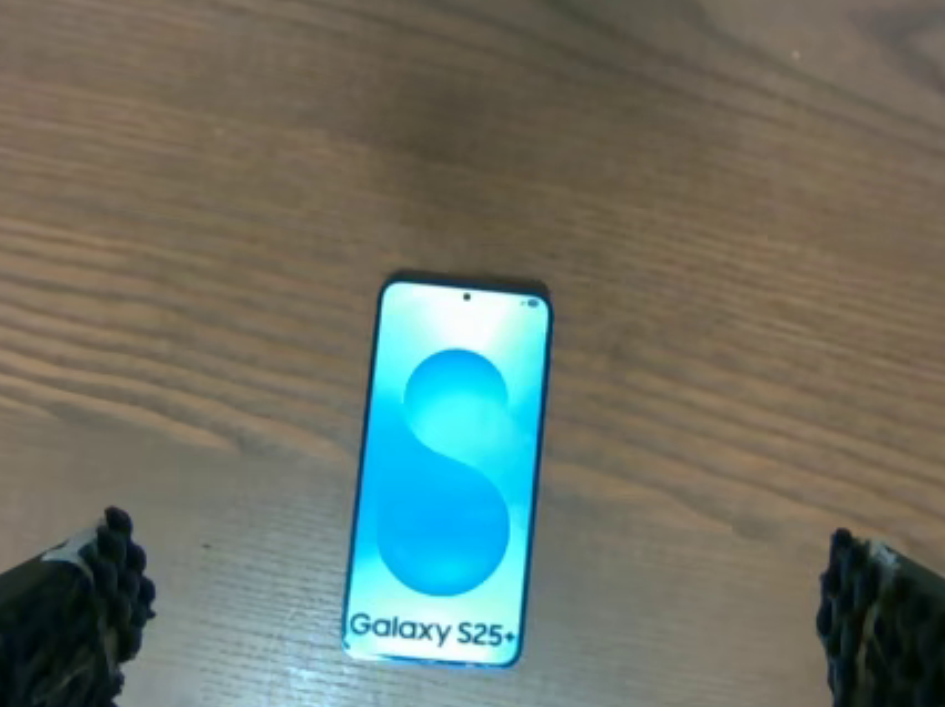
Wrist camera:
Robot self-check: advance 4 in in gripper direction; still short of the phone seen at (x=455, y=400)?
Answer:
Yes.
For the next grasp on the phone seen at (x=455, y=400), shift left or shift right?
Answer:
Left.
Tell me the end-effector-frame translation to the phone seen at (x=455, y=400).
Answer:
Left: 0.5 in, down: 3.6 in, forward: 7.5 in.
